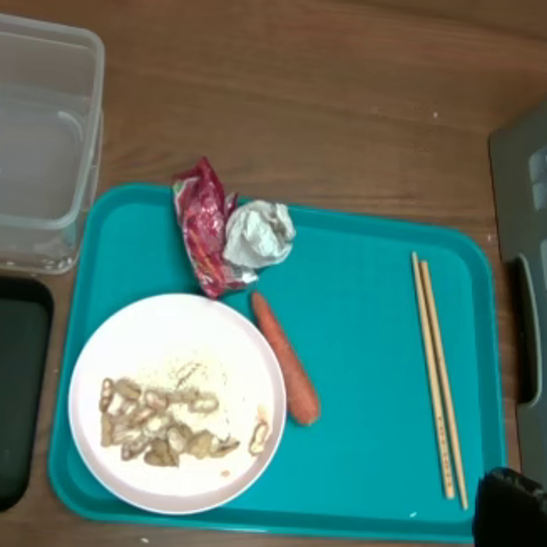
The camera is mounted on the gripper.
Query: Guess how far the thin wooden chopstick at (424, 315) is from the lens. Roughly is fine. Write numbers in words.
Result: fifty-five centimetres
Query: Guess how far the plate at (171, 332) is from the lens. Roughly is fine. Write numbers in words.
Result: forty-nine centimetres
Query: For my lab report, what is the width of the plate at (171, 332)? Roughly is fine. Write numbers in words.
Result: nineteen centimetres
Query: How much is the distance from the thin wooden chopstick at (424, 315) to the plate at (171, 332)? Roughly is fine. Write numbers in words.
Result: twenty-six centimetres
